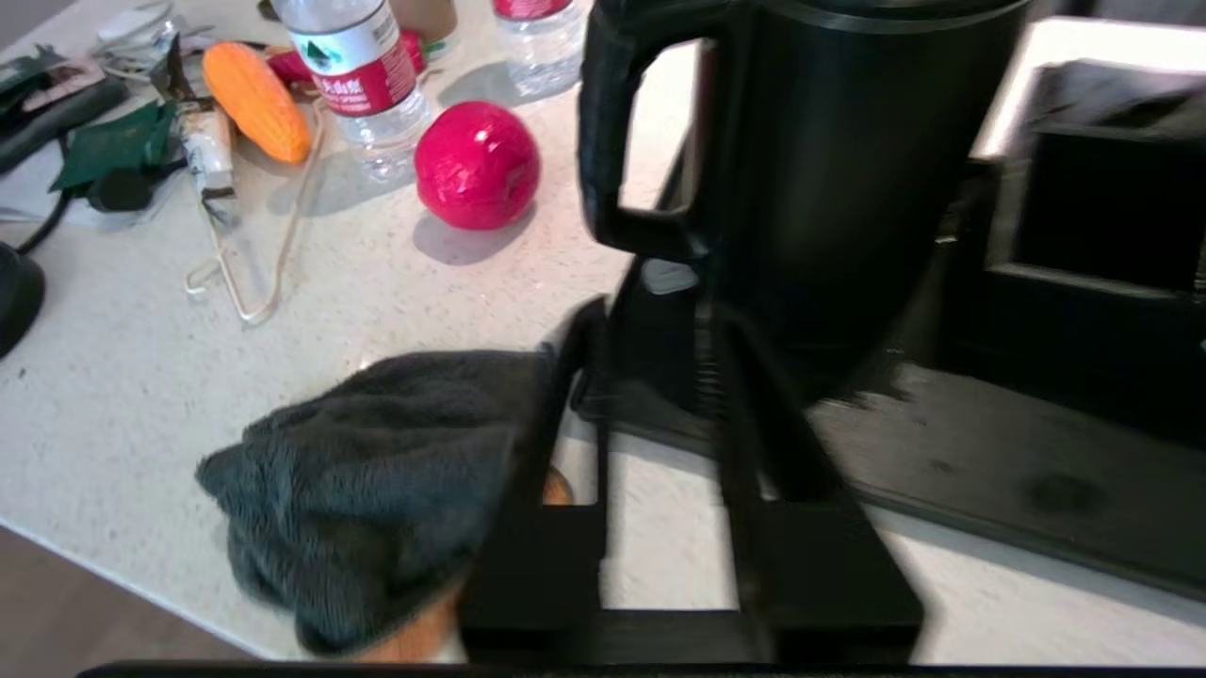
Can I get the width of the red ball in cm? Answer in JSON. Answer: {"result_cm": 7.7}
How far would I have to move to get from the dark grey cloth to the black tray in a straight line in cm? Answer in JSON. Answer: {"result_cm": 29.2}
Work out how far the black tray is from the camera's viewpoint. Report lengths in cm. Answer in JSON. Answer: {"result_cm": 29.5}
